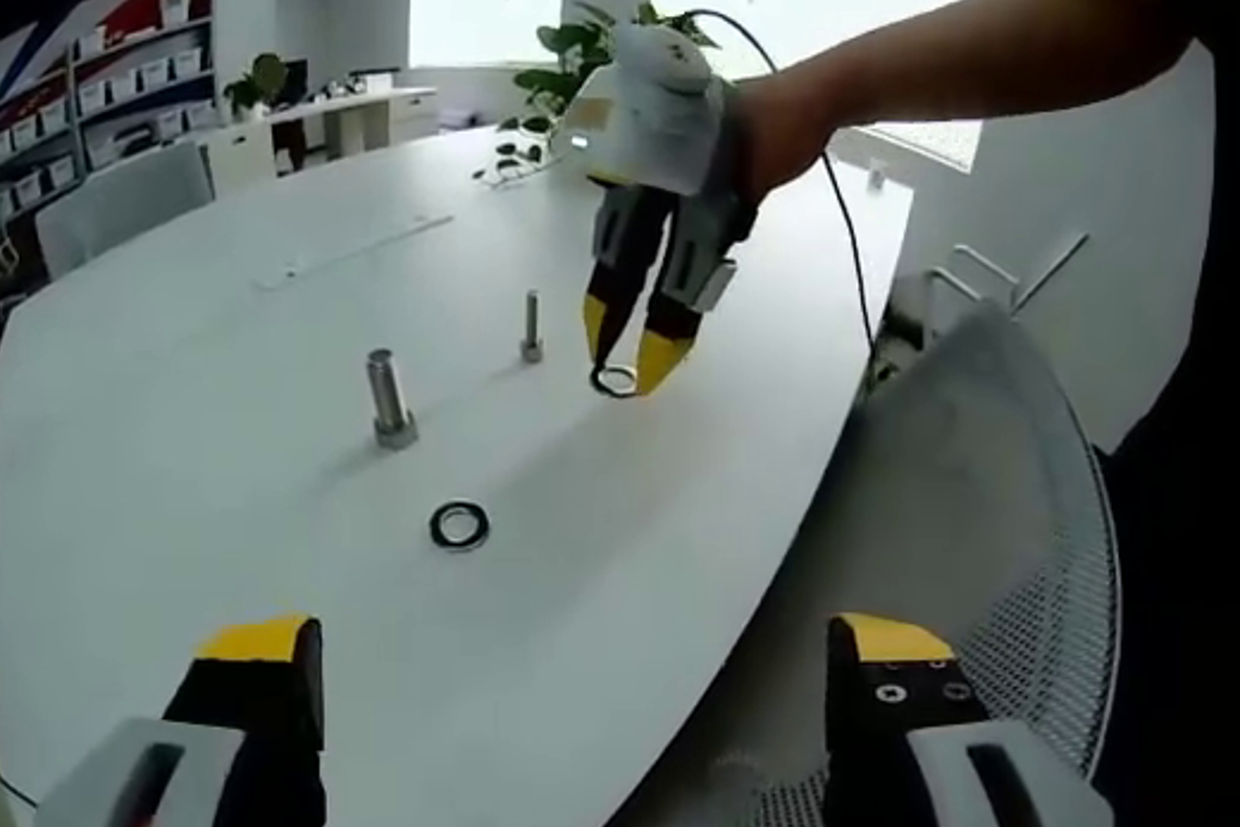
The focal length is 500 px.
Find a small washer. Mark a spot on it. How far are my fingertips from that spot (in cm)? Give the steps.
Where the fingertips would meet: at (574, 643), depth ≈ 11.6 cm
Small washer: at (454, 508), depth ≈ 28.7 cm
Ahead = object depth − fingertip depth = 28.7 − 11.6 = 17.1 cm
Right of the fingertips ≈ -6.5 cm
Down from the fingertips ≈ 0.1 cm
Total distance = √(ahead² + right² + down²) = √(17.1² + (-6.5)² + 0.1²) = 18.3 cm
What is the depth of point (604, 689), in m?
0.207
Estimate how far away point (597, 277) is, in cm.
29.7
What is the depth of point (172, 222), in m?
0.761
